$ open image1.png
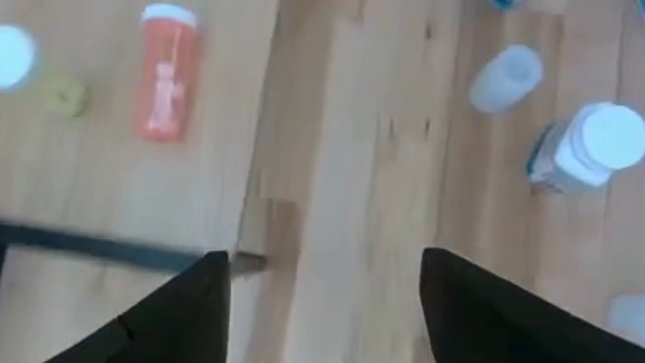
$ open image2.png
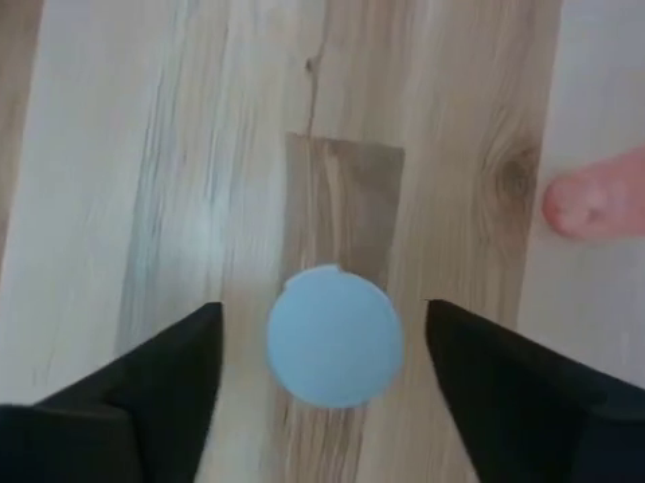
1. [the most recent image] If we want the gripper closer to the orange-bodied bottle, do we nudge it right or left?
Right.
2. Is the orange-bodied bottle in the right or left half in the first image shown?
Left.
